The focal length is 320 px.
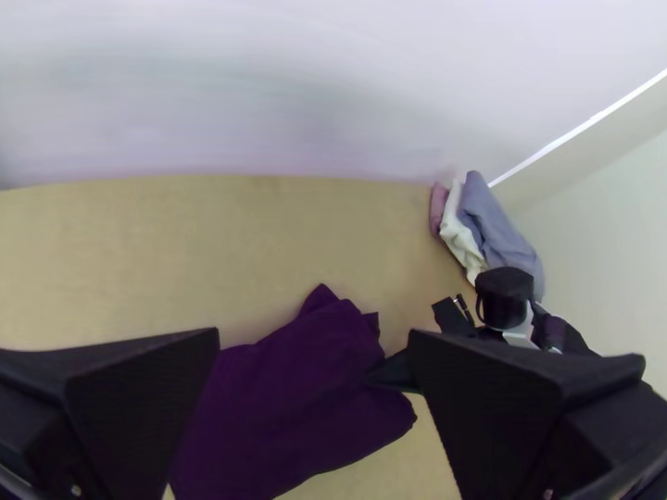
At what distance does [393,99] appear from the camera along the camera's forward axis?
0.495 metres

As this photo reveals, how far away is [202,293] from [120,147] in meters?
0.265

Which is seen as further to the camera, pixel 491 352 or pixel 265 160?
pixel 265 160

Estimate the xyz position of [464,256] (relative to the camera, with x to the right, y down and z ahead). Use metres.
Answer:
(0.263, 0.013, 0.603)

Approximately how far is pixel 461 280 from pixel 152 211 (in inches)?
22.52

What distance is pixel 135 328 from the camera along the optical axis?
30.0 centimetres

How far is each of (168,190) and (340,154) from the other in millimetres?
347

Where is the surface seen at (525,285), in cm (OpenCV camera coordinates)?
(21.3, 3.8, 30.7)

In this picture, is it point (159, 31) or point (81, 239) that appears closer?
point (159, 31)

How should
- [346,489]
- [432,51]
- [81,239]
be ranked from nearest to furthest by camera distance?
[81,239] → [346,489] → [432,51]

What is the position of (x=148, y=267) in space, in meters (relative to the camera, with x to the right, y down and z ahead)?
(-0.217, 0.020, 0.331)

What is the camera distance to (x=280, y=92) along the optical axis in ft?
1.349

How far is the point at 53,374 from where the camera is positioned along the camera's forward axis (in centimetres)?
3.7

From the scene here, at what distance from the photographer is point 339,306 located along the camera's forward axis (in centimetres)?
40.5

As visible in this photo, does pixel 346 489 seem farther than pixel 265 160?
No

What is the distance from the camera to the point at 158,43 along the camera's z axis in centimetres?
26.4

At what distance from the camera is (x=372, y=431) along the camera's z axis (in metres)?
0.357

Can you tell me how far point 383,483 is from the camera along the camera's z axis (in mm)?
377

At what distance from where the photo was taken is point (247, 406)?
32.9cm

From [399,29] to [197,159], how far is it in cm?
37.6

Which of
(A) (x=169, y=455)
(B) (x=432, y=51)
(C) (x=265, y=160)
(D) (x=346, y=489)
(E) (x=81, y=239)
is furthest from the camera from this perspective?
(C) (x=265, y=160)

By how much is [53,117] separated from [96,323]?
28.0 centimetres

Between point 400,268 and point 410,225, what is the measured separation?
0.101m
